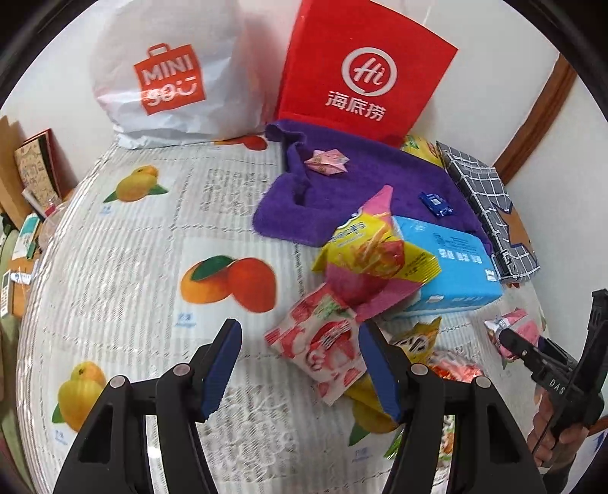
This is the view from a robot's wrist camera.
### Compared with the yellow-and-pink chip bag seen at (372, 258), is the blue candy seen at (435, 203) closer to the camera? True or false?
False

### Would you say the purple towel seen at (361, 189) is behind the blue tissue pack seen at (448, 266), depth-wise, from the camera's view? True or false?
True

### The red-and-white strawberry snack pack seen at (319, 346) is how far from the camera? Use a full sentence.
The distance from the camera to the red-and-white strawberry snack pack seen at (319, 346) comes out to 15.9 cm.

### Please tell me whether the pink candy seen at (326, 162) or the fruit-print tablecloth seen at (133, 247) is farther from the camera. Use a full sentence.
Comparing the pink candy seen at (326, 162) with the fruit-print tablecloth seen at (133, 247), the object at greater depth is the pink candy.

